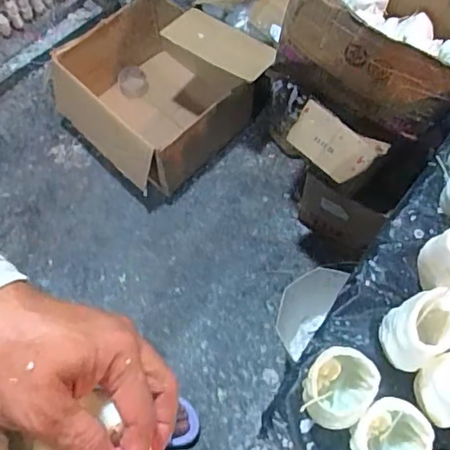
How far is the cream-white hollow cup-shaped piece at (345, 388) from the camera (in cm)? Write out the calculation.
Endpoints: (363, 354), (313, 422)
True size ≈ 8.8 cm
Size in the image = √((363 - 313)² + (422 - 354)²) = 84 px
Focal length ≈ 530 px
Depth = focal length · true size / size in the image = 530 · 8.8 / 84 = 55.5 cm
